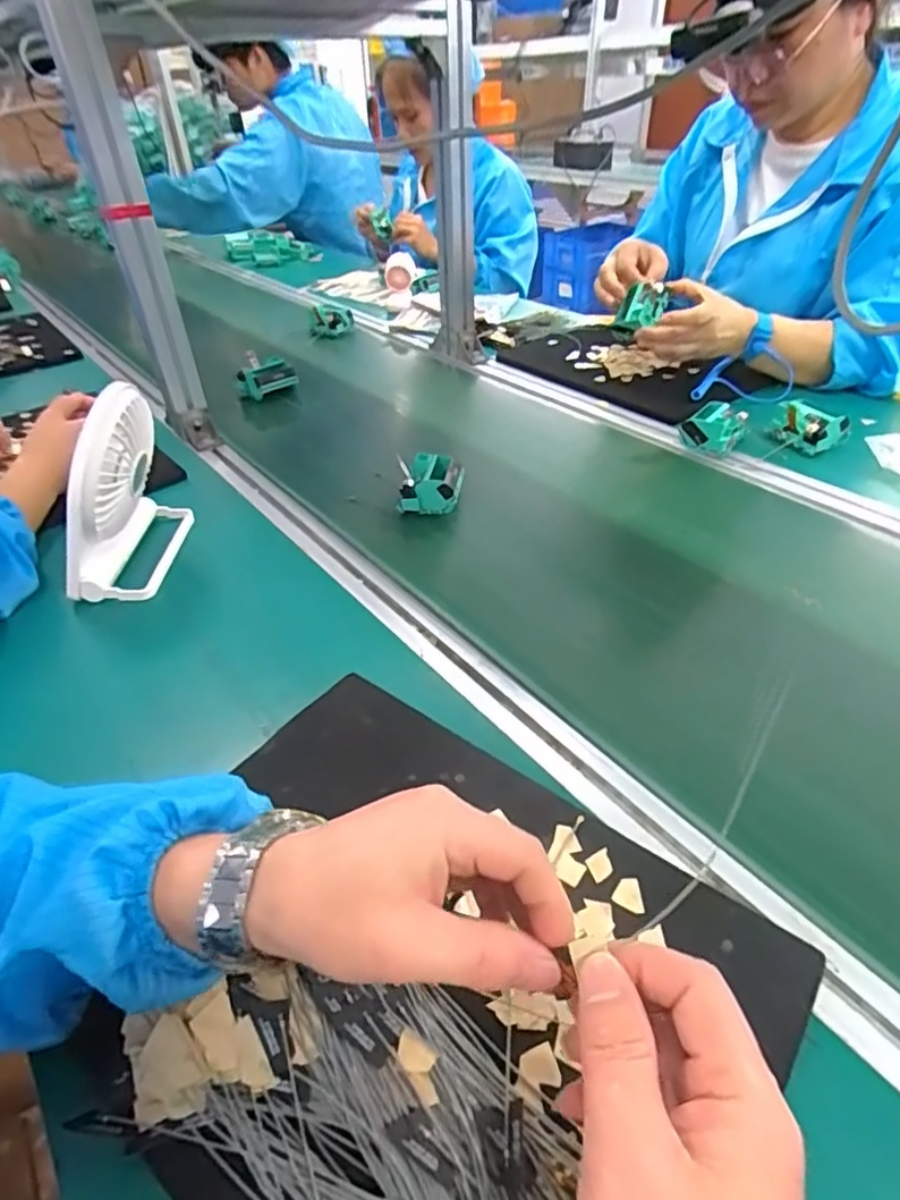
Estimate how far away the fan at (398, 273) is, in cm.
127.4
